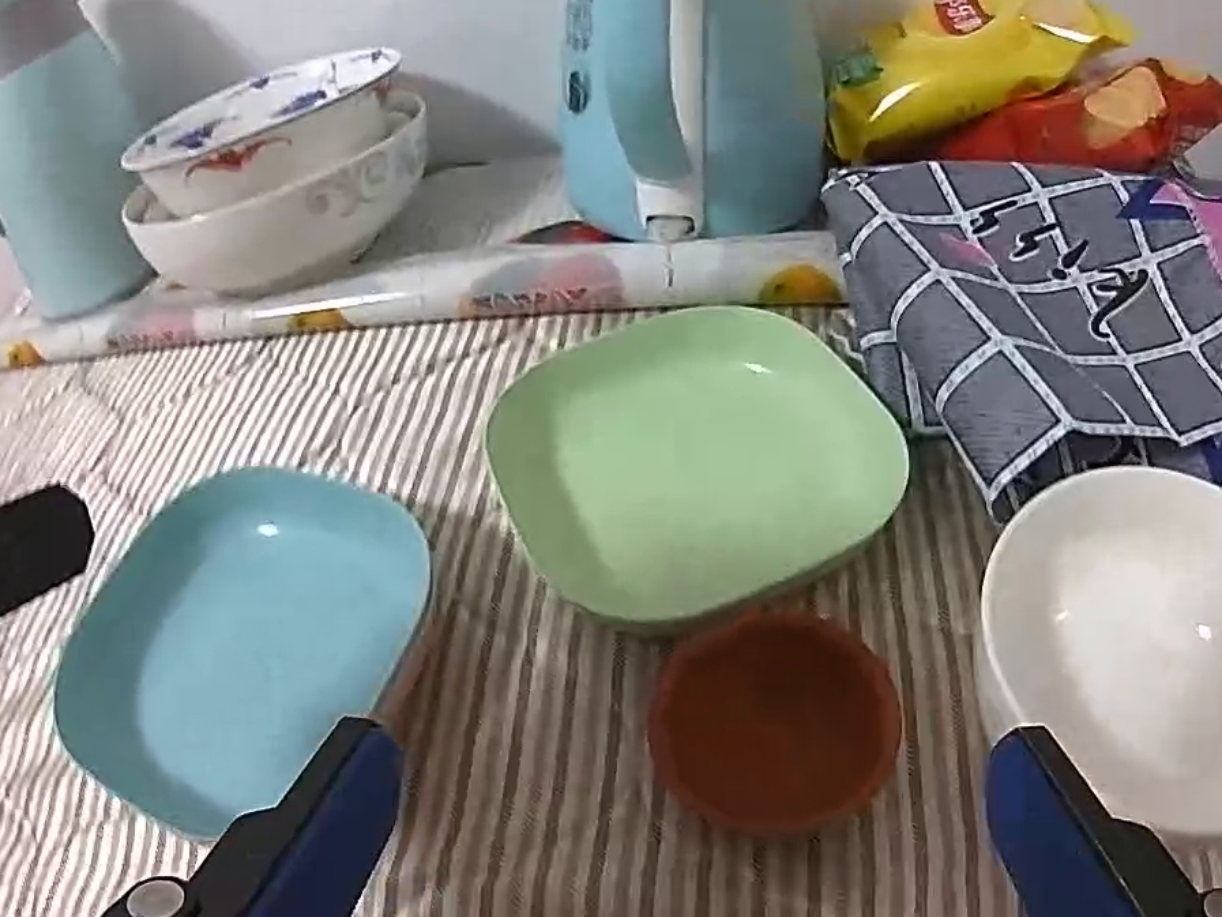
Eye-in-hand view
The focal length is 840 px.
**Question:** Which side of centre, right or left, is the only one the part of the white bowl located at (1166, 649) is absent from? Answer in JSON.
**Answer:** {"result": "left"}

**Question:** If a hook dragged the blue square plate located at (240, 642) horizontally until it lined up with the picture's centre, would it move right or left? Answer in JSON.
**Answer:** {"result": "right"}

